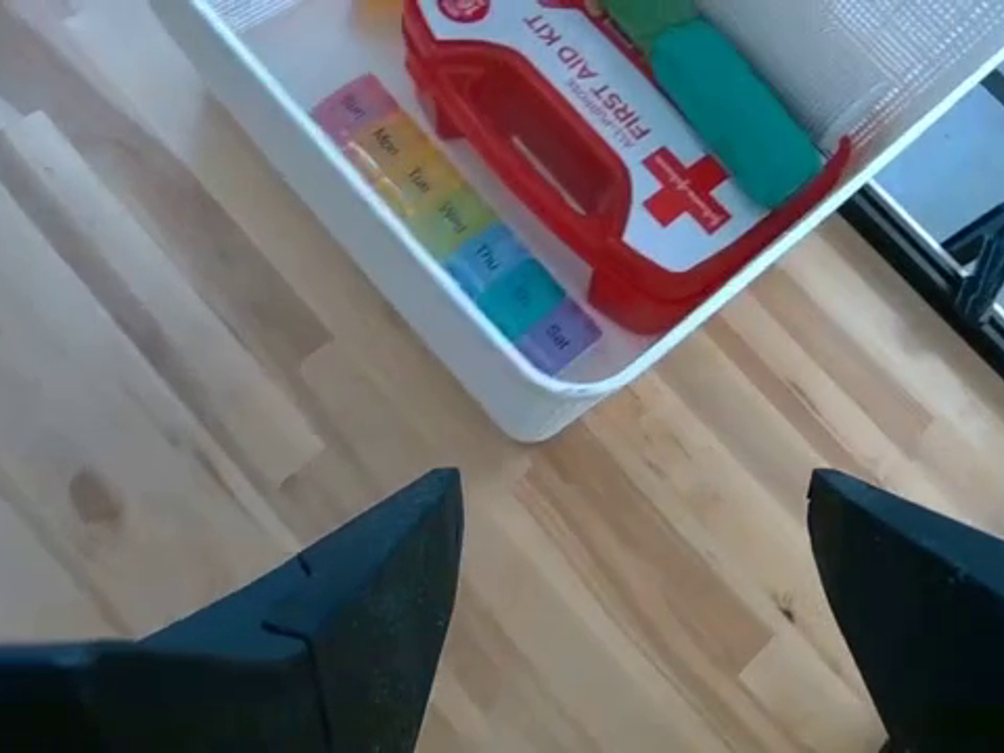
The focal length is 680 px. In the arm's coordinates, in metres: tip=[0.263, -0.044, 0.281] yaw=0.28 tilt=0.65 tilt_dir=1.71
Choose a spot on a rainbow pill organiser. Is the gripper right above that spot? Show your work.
Rainbow pill organiser: at (469, 241)
Spot straight below the gripper: (548, 550)
Gap right in the image ≈ -0.053 m
Gap up in the image ≈ 0.182 m
Image right, in the arm's axes = (cos(yaw), sin(yaw)) = (cos(0.28), sin(0.28)) = (0.961, 0.276)
Image up, in the arm's axes = (-sin(yaw), cos(yaw)) = (-0.276, 0.961)
Move = gap right × image right + gap up × image up = -0.053 × (0.961, 0.276) + 0.182 × (-0.276, 0.961) = (-0.101, 0.160) m
Target = tip + move = (0.263, -0.044) + (-0.101, 0.160) = (0.162, 0.116) m
Length of the move = √((-0.101)² + 0.160²) = 0.189 m
Lined up (within 0.02 m)? 0.189 ≥ 0.02, so no
